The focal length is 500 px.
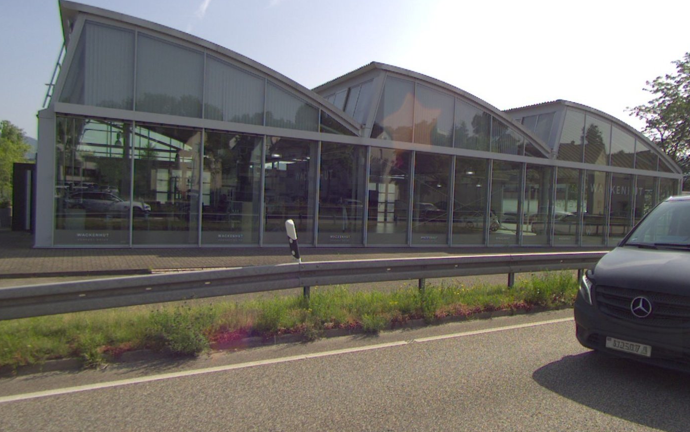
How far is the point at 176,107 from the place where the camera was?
1526 centimetres

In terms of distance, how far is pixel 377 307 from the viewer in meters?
6.72

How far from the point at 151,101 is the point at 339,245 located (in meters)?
7.60

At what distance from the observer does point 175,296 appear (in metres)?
5.75

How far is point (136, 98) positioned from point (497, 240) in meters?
15.3

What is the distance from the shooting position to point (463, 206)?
4347 cm

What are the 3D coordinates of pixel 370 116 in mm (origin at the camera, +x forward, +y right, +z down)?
(18288, 947, -3525)

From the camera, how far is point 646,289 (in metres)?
5.72

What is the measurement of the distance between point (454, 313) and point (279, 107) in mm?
11385

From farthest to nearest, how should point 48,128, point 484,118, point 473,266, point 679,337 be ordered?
point 484,118
point 48,128
point 473,266
point 679,337

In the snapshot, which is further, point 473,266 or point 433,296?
point 473,266

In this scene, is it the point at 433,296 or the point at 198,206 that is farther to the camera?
the point at 198,206

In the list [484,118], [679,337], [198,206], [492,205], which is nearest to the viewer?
[679,337]

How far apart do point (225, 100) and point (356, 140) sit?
4771 millimetres

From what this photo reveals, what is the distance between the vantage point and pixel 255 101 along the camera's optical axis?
16.4 metres

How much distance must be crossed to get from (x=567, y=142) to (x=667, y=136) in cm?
2566

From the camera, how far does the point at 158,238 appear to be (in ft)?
49.7

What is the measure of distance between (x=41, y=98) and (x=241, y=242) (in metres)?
6.93

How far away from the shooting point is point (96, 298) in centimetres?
529

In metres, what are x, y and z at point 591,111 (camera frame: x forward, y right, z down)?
(24.18, 12.03, -4.91)

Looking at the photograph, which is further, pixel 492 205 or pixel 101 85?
pixel 492 205

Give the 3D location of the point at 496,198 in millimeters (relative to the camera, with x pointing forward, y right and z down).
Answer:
(39982, 12227, -1305)

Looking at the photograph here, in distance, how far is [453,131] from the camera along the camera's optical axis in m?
20.5
